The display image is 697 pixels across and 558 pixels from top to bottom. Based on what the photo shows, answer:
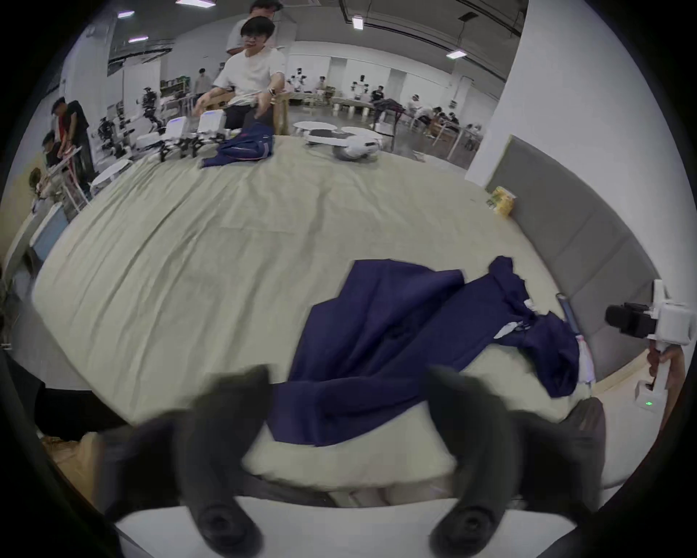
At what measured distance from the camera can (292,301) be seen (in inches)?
11.38

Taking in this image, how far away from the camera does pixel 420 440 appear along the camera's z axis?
19.6 cm

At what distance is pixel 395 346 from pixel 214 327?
245 mm

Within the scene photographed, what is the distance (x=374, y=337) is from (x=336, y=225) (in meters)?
0.254

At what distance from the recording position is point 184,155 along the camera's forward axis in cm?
57.8

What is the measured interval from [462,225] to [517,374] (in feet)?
1.444

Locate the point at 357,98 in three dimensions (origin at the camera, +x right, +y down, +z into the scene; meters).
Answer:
(0.267, -5.916, 5.017)

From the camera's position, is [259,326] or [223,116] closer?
[259,326]

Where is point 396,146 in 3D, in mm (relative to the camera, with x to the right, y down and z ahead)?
(854, -2411, 3164)

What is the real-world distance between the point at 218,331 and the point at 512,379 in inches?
18.97

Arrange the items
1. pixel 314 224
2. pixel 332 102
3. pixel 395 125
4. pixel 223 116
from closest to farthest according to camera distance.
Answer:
pixel 314 224, pixel 223 116, pixel 395 125, pixel 332 102

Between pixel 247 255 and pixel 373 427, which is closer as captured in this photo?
pixel 373 427

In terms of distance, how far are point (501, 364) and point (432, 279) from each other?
0.208 m

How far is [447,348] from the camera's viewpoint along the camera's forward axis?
0.826ft

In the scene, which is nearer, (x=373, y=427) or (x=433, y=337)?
(x=373, y=427)

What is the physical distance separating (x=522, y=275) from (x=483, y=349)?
0.400 meters

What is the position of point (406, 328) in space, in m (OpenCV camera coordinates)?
(0.079, 0.067, 0.269)

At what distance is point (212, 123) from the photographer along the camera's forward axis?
0.533 metres

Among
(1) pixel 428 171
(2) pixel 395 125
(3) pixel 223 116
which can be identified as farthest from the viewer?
(2) pixel 395 125

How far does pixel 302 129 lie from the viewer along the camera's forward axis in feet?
3.597

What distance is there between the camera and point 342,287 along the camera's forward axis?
29.3cm

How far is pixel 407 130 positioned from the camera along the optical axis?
4559 mm

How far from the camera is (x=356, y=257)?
1.212ft
